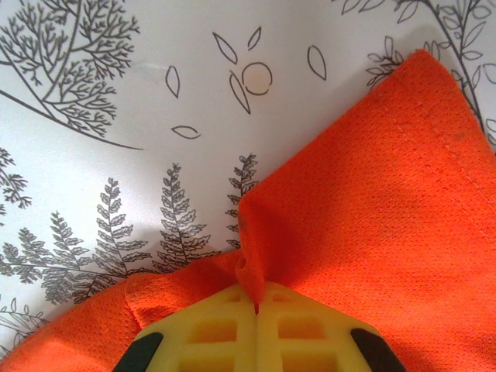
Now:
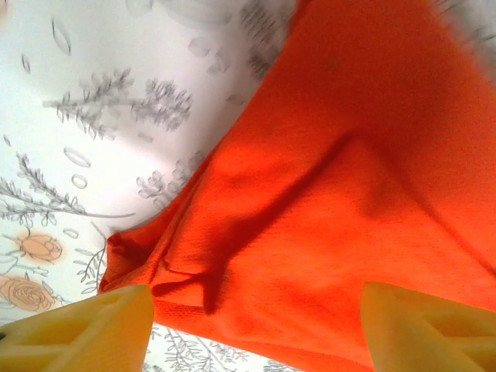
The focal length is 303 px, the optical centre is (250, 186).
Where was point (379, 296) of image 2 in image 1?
on the gripper
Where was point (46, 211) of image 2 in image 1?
out of view
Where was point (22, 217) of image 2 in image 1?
out of view
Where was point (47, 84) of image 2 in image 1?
out of view
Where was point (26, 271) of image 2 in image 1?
out of view
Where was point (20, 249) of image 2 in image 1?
out of view
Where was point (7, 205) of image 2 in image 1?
out of view
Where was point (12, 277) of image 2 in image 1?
out of view
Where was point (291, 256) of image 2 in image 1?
out of view
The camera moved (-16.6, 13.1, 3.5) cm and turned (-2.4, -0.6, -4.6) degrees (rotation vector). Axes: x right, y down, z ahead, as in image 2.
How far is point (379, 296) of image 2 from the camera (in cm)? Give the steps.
Match in image 1: it moves with the camera, so can't triangulate
Depth by eye ~ 8.2 cm
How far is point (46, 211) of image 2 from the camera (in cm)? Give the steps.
Match in image 1: out of view, so can't triangulate
Depth by eye ~ 13.7 cm
